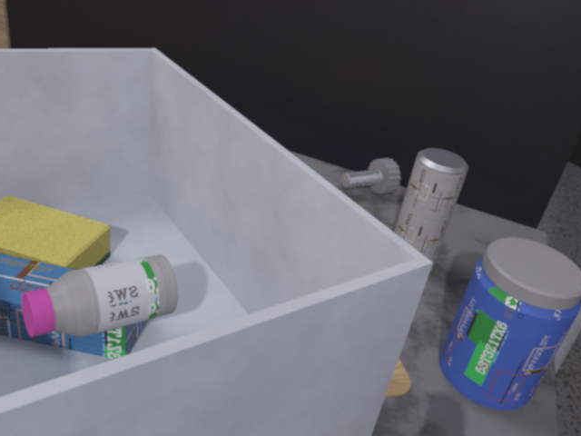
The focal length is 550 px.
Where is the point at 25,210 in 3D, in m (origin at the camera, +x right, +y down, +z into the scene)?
(-0.246, -0.007, 0.525)

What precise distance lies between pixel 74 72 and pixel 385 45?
0.481m

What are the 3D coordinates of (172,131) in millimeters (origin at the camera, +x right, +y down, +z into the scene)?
(-120, -88, 568)

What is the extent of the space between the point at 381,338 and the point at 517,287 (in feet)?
0.441

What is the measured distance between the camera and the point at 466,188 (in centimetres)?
89.5

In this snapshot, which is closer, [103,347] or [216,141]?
[103,347]

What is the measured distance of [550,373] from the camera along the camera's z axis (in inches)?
19.88

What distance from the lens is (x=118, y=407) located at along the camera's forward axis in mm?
227

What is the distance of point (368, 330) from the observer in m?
0.314

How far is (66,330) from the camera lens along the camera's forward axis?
0.380 meters

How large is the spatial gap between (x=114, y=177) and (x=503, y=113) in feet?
1.853

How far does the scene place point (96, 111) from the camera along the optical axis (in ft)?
1.881

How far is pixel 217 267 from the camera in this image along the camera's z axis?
54.0 centimetres

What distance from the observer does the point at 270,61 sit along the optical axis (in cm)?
92.3

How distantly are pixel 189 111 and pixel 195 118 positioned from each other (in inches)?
0.54

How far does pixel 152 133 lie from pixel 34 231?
170 mm

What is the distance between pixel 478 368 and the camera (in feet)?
1.442

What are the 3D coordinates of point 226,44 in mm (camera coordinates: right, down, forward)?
(-108, -294, 939)

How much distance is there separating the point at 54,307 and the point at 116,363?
175mm
